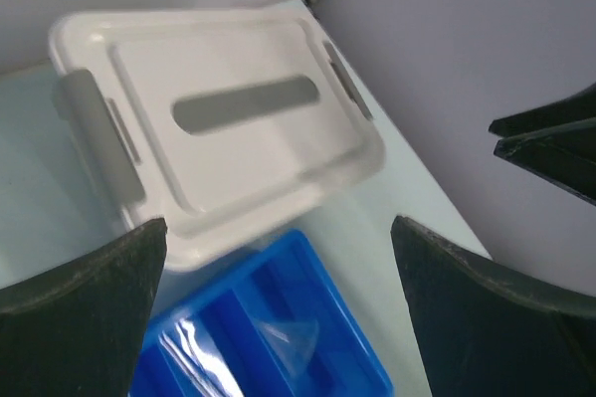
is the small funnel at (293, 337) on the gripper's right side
Yes.
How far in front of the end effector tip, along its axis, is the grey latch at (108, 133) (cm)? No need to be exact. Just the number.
11
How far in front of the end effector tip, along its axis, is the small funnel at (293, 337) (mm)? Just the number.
42
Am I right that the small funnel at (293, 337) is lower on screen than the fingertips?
Yes.
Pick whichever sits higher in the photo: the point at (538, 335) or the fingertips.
The fingertips.
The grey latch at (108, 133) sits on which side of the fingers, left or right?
left
